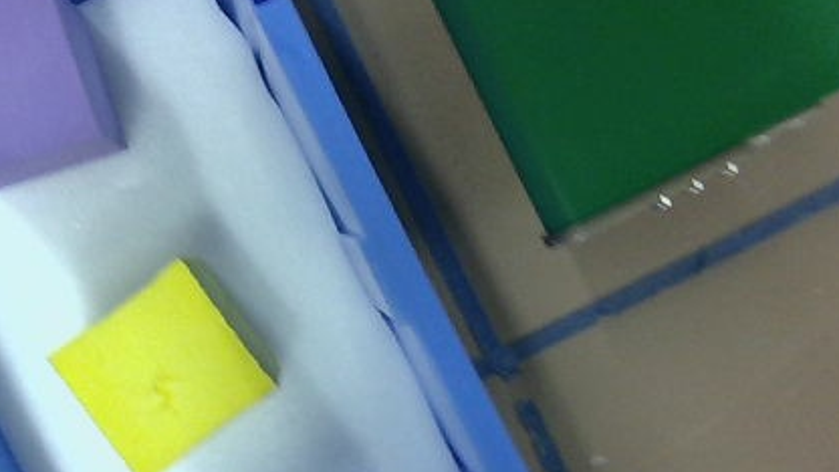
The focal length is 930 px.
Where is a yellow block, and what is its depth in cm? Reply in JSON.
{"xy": [168, 370], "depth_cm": 35.2}
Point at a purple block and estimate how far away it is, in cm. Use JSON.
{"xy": [7, 83], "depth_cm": 34.9}
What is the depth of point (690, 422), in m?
0.423
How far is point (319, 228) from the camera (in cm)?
40.0
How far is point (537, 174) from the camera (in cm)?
35.2
